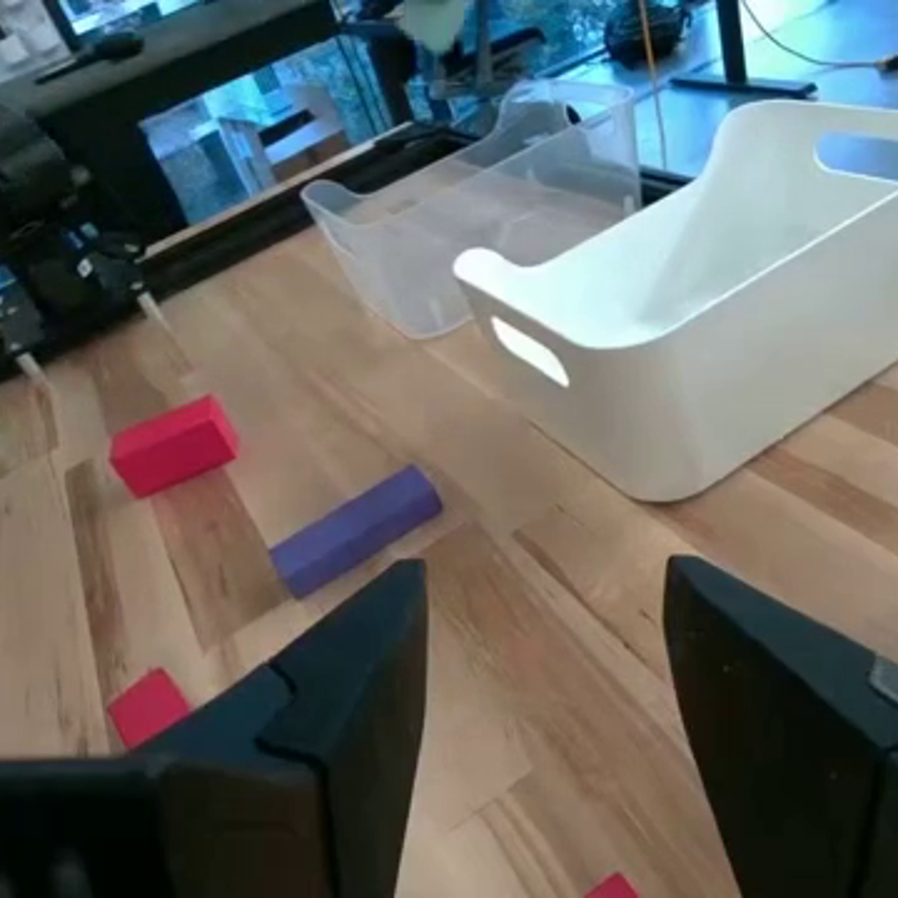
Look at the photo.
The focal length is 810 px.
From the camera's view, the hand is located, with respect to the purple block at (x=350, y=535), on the right.
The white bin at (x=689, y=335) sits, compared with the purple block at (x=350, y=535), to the right in the photo.
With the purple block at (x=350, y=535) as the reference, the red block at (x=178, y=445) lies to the left in the picture.
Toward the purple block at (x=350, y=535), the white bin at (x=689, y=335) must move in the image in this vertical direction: down.
